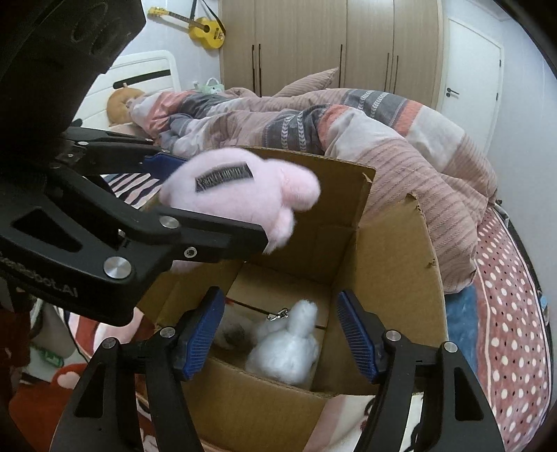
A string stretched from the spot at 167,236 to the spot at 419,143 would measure 22 inches.
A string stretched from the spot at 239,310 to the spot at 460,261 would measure 12 inches.
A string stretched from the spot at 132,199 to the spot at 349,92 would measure 27 inches.
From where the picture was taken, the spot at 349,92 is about 19 inches away.
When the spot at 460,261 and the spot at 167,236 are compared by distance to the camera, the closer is the spot at 167,236.
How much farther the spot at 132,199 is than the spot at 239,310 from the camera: 9 inches.
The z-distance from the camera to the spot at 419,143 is 16 inches.
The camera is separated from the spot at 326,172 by 7 inches.
